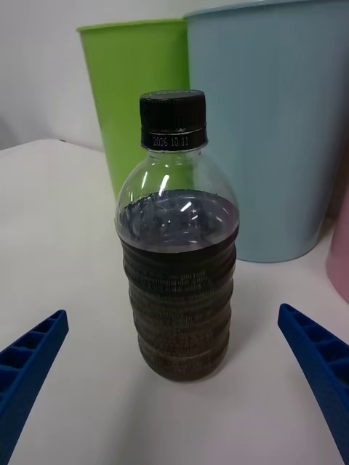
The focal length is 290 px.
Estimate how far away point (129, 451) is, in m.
0.170
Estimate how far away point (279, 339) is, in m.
0.226
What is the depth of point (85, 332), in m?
0.244
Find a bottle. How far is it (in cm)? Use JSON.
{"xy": [177, 228], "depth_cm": 13.4}
